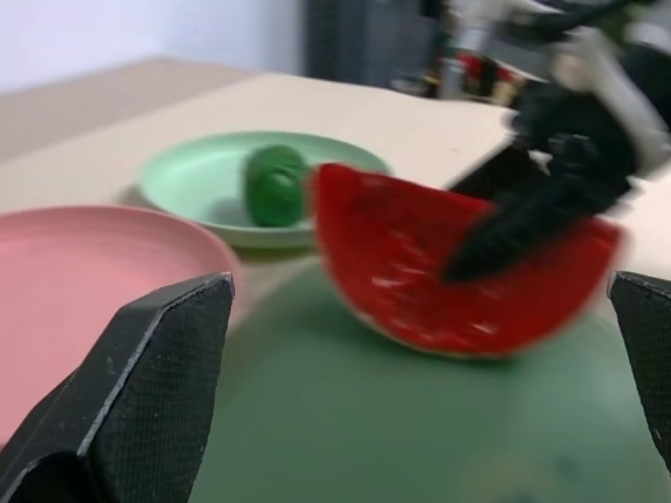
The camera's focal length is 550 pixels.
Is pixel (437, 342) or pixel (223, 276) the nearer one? That would be pixel (223, 276).
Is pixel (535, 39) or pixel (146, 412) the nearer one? That would be pixel (146, 412).
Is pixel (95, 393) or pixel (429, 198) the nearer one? That would be pixel (95, 393).
